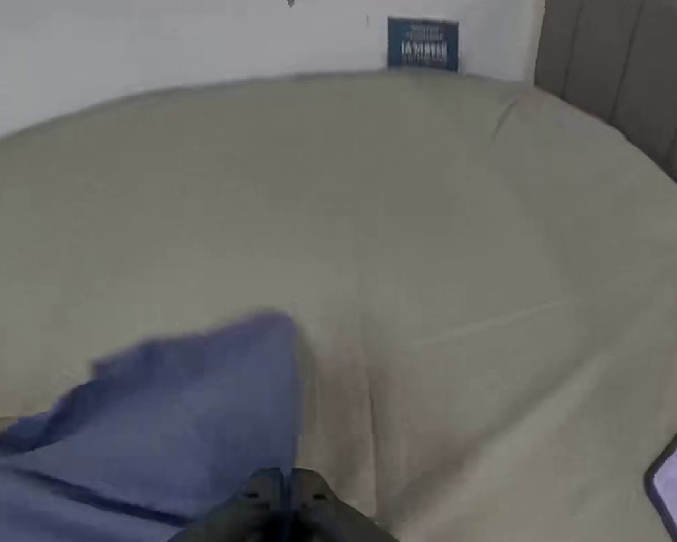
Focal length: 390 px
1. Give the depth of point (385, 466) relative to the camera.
About 8.3 in from the camera.
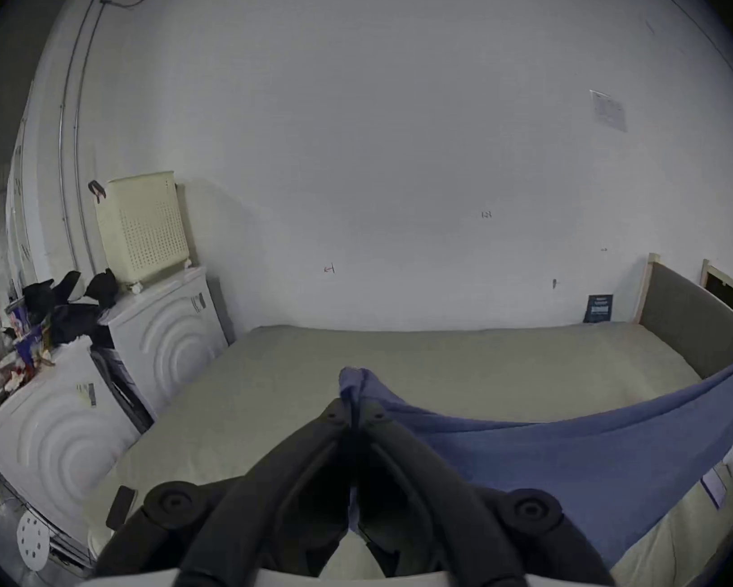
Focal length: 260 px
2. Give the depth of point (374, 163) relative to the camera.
About 34.4 in from the camera.
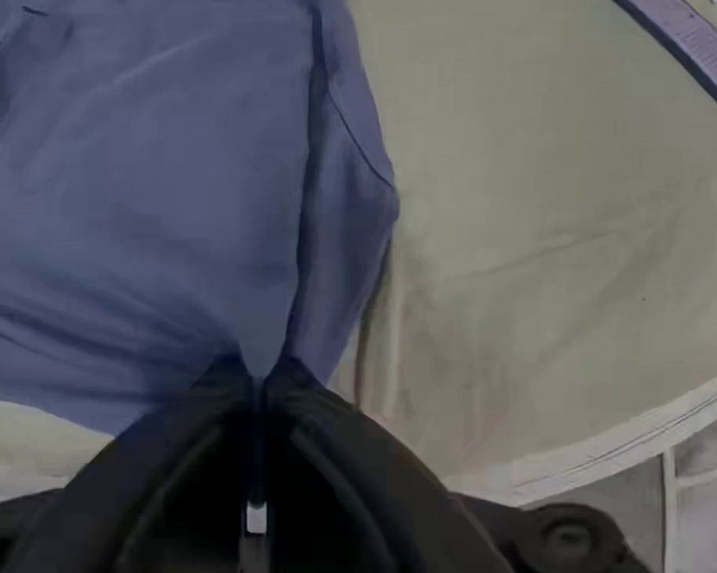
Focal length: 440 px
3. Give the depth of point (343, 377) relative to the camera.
About 5.7 in from the camera.
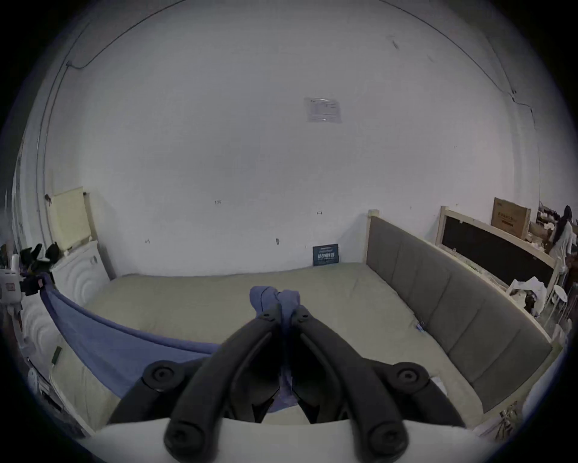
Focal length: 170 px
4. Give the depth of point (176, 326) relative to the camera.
About 23.5 in from the camera.
